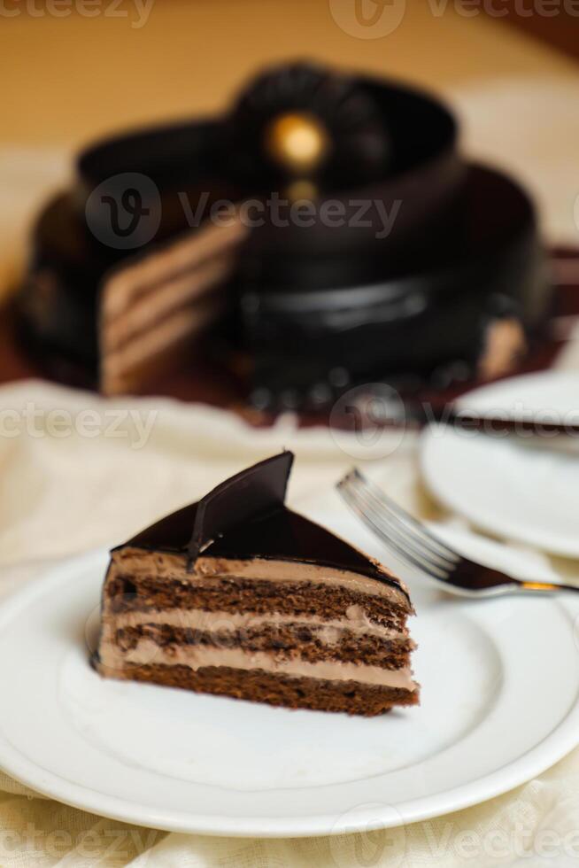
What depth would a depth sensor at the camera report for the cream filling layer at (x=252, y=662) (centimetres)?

54.0 cm

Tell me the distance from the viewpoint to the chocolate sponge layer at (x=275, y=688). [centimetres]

53.9 cm

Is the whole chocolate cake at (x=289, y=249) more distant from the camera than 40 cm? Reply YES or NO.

YES

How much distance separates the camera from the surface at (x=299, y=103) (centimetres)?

86.3 cm

